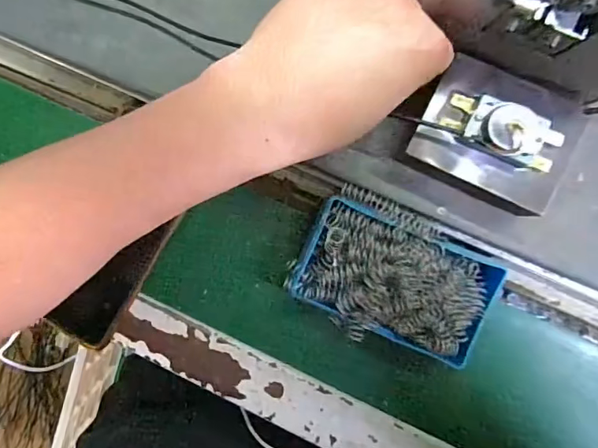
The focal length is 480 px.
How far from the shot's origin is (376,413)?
1.150 ft

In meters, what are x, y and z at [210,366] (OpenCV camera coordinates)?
(-0.064, 0.100, 0.339)

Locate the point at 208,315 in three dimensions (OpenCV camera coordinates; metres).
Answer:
(-0.067, 0.065, 0.344)

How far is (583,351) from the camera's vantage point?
0.372 m

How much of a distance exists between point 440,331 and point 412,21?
18.8 cm

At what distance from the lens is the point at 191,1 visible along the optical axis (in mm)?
297

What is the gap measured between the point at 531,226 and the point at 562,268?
0.098 ft

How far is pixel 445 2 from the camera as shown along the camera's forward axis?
26.7 cm

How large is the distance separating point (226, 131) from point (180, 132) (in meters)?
0.020

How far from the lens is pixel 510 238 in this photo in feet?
1.041

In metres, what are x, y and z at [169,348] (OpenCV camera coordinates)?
(-0.094, 0.089, 0.337)

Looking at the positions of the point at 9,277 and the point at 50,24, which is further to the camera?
the point at 50,24

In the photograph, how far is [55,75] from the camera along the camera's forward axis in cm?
32.0

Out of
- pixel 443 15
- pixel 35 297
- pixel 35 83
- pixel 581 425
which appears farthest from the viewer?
pixel 581 425

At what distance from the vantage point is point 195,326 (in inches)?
13.30

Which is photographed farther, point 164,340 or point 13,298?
point 164,340

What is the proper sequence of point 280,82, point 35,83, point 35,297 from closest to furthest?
point 280,82 < point 35,297 < point 35,83

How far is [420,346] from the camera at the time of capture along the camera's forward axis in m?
0.326

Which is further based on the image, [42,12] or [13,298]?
[42,12]

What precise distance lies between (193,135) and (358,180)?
0.138m

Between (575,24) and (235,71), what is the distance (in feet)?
0.522

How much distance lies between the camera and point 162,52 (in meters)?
0.295

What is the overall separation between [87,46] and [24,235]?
159mm
